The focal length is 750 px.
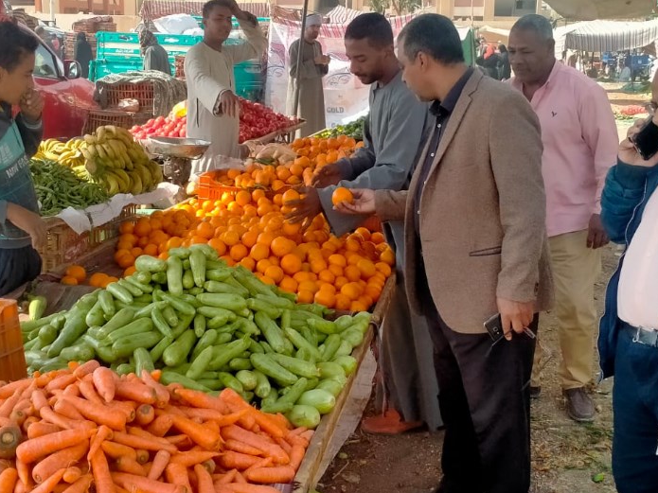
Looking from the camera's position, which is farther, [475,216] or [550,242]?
[550,242]

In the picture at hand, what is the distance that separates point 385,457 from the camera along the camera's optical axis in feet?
14.3

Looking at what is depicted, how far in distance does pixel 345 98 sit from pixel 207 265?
14647mm

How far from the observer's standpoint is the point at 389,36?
405cm

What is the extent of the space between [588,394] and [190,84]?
407 centimetres

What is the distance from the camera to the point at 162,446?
2337 mm

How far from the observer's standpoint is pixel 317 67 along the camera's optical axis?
34.0ft

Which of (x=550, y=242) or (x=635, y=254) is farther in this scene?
(x=550, y=242)

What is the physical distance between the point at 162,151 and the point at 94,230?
1.64 meters

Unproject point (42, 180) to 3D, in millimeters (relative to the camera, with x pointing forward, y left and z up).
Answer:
(5319, 2045, 472)

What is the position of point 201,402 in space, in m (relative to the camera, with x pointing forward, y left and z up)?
(2.68, 0.46, -0.56)

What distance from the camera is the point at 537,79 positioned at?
14.8 feet

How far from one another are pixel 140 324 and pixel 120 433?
0.89 metres

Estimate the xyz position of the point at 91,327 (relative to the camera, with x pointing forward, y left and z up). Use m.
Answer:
(3.14, 1.00, -0.34)

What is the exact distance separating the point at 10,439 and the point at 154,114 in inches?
413

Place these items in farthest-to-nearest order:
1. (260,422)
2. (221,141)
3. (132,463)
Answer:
1. (221,141)
2. (260,422)
3. (132,463)

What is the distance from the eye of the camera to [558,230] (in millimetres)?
4606

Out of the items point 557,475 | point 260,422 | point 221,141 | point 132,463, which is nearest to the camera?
point 132,463

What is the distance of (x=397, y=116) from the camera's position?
394 centimetres

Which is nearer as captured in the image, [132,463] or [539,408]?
[132,463]

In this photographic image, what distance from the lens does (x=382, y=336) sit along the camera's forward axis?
4.69 metres

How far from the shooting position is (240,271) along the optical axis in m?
3.81

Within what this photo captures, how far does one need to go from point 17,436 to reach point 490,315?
1790 millimetres
